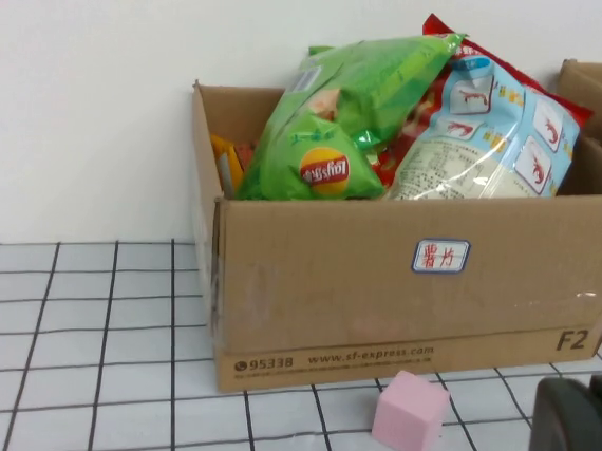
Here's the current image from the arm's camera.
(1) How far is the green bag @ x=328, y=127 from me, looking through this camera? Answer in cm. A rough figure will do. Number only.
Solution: 40
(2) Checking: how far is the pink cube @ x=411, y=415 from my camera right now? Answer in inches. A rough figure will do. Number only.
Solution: 16
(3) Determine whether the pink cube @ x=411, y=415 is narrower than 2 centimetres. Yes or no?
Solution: no
